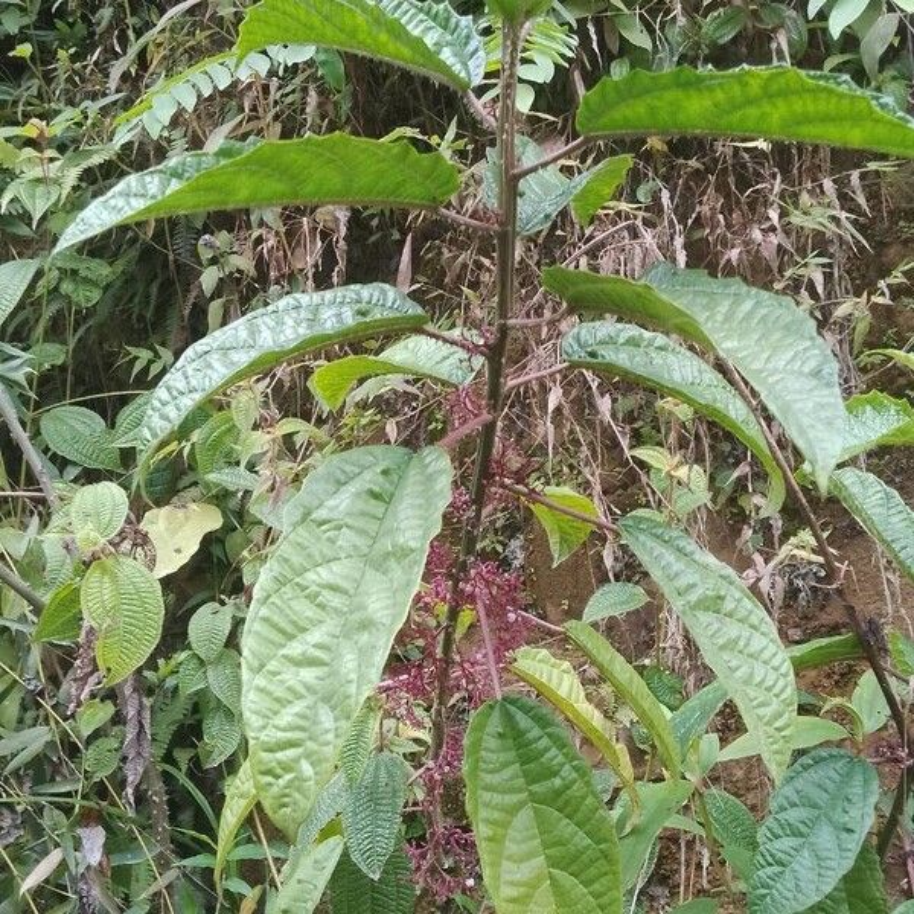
Tell me the distance from the viewpoint to the large green leaf @ 271,180. Measure in centimetres. Roughly is fine. Number only. Answer: 78
